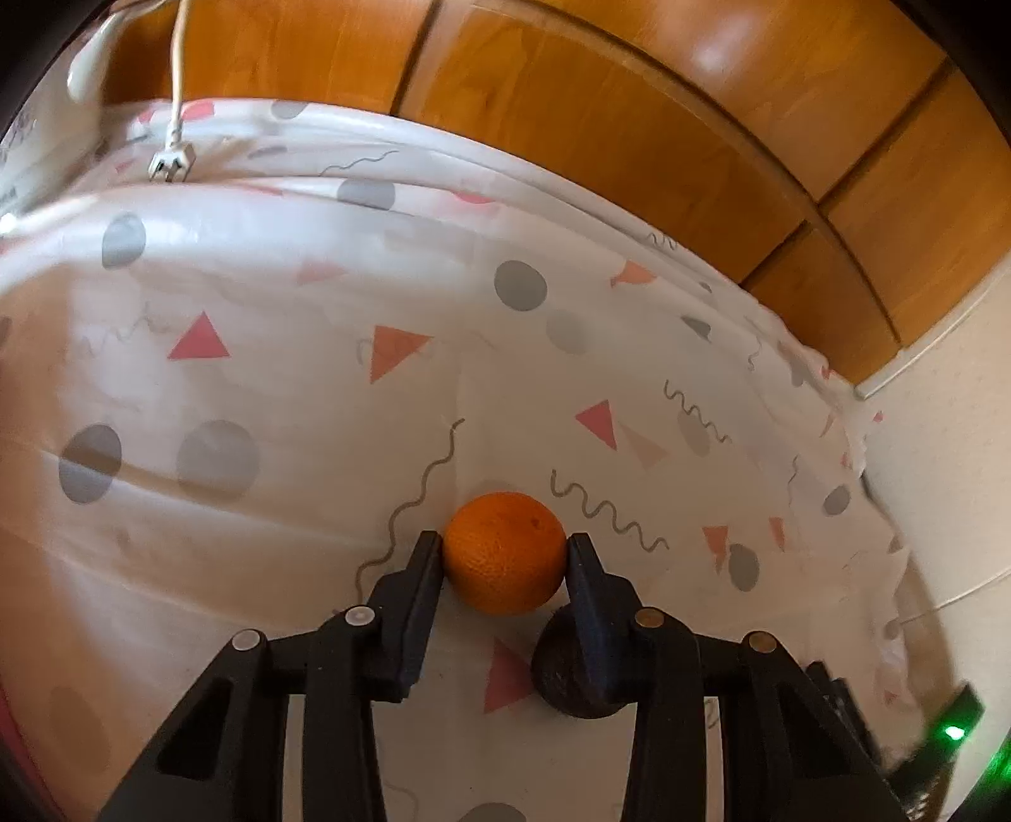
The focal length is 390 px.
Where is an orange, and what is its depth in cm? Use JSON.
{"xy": [503, 552], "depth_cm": 10.3}
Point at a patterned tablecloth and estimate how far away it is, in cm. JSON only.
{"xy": [265, 393], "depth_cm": 12.1}
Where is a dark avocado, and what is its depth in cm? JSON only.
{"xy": [564, 670], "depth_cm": 10.5}
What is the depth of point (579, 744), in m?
0.11
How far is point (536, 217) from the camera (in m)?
0.19
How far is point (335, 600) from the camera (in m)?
0.10
